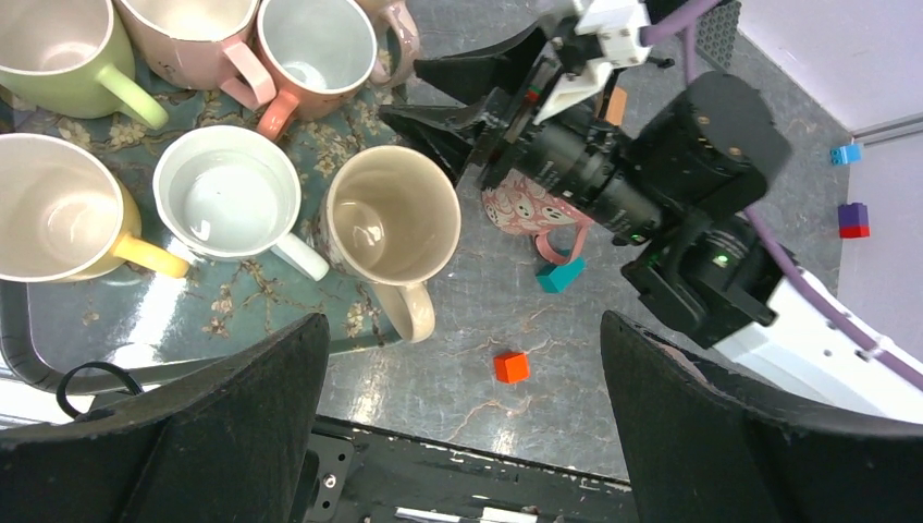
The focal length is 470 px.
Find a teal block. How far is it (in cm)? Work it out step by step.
Pixel: (555, 277)
Edge pixels: (542, 287), (581, 258)
Apparent size = sqrt((581 - 542)**2 + (287 - 258)**2) = 49 px
Real size ~ 5.6 cm
Distance from the camera = focal length * real size / apparent size = 470 * 5.6 / 49 = 53.7 cm
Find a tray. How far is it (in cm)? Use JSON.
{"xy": [133, 318], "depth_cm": 35.3}
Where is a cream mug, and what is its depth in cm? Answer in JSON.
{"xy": [385, 228], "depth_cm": 42.7}
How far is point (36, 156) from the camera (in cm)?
27.2
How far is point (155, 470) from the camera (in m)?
0.067
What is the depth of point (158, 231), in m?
0.362
